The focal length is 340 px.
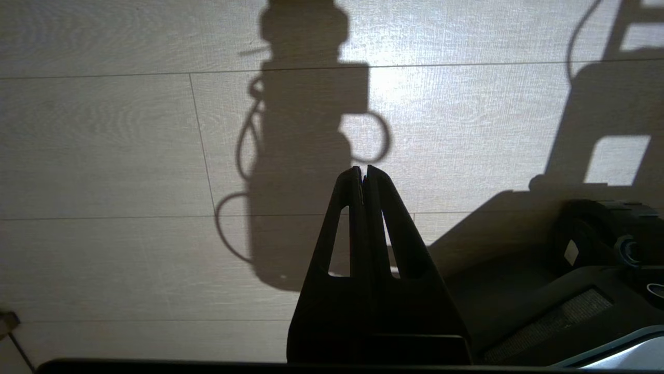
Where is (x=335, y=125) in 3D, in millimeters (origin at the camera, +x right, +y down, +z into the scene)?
(3, -82, 432)

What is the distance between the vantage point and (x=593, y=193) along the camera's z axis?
458 millimetres

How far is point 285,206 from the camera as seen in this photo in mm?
477

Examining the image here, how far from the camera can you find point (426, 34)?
1.275 ft

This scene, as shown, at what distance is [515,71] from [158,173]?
1.560 feet

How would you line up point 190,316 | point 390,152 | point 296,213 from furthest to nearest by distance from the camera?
1. point 190,316
2. point 296,213
3. point 390,152

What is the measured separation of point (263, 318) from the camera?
1.834 feet

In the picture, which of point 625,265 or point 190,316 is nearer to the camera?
point 625,265

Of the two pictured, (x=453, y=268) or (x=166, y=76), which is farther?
(x=453, y=268)

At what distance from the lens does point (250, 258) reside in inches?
20.20

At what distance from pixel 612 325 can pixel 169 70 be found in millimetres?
502

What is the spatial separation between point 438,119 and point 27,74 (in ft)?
1.687

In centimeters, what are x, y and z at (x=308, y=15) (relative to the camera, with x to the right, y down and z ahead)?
(-2.7, -19.9, 38.4)

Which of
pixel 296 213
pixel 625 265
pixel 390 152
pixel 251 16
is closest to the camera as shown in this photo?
pixel 625 265

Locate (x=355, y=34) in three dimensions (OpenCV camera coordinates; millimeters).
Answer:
(26, -180, 391)

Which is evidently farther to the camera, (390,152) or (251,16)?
(390,152)

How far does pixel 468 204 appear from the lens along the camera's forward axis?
46.9 centimetres

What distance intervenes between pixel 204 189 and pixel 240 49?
193mm

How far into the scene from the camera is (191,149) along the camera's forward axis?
0.448 metres

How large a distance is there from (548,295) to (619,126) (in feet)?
0.876

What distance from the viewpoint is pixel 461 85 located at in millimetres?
409

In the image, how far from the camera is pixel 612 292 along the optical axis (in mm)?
272

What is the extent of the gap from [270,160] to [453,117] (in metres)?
0.242
